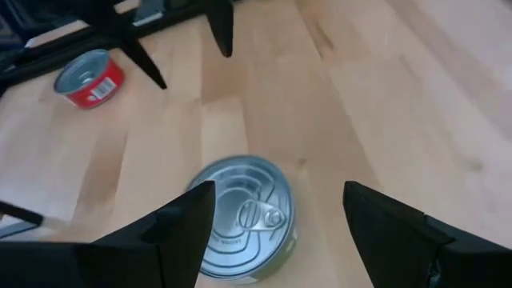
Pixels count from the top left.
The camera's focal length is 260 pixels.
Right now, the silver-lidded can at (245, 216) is 0.07 meters from the gripper tips.
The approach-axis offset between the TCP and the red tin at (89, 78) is 0.25 meters.
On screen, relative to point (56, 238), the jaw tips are higher.
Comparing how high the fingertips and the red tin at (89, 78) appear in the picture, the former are lower.
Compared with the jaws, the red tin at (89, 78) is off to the left.
